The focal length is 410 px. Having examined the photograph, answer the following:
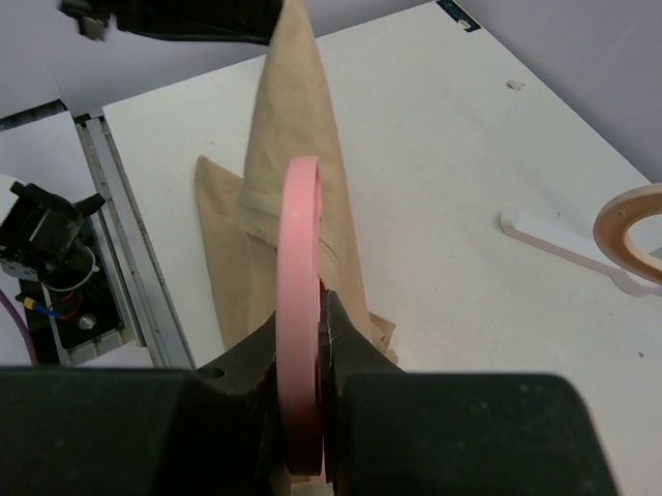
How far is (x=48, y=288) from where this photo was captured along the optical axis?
493mm

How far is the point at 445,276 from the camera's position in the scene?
1.742 feet

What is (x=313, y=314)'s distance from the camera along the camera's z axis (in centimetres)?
8.2

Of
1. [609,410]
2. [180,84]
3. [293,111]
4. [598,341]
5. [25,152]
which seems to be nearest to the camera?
[293,111]

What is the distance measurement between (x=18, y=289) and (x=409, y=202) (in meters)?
0.53

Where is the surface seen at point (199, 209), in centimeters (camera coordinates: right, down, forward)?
(-18.4, -6.3, 56.4)

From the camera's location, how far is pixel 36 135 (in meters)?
0.62

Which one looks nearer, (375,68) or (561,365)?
(561,365)

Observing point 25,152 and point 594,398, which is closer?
point 594,398

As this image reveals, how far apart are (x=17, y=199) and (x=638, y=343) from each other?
0.71 metres

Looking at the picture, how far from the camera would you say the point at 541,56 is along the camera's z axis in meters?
0.70

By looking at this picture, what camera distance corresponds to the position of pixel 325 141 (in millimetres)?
210

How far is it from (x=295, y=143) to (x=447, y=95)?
0.56 m

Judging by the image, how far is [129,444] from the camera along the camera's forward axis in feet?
0.10

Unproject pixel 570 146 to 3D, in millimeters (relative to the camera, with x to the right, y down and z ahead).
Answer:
(381, -172, 639)

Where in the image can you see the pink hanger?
(300, 310)

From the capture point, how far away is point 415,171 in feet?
2.00

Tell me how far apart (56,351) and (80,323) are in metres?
0.04
